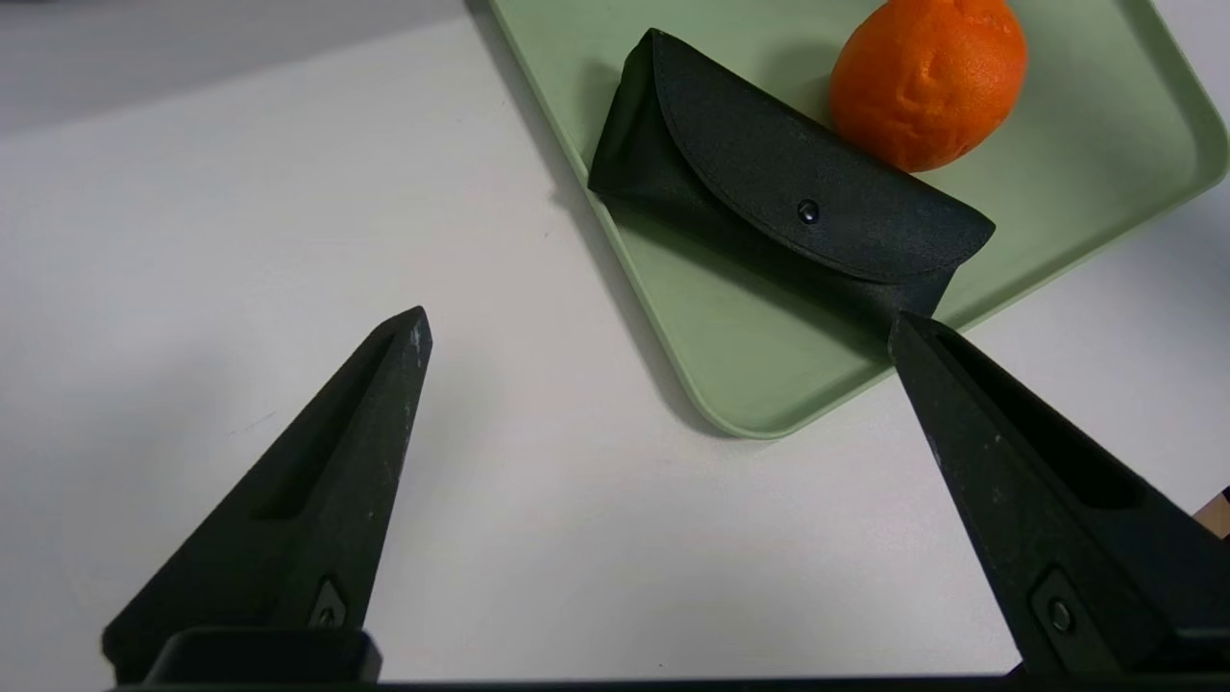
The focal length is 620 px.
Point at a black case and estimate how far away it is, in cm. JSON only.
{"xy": [715, 160], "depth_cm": 23.7}
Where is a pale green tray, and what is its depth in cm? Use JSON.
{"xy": [1103, 152], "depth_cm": 34.7}
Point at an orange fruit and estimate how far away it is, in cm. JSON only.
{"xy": [928, 70], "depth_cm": 24.1}
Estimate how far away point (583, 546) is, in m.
0.237
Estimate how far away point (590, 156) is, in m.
0.268
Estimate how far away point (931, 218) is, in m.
0.256
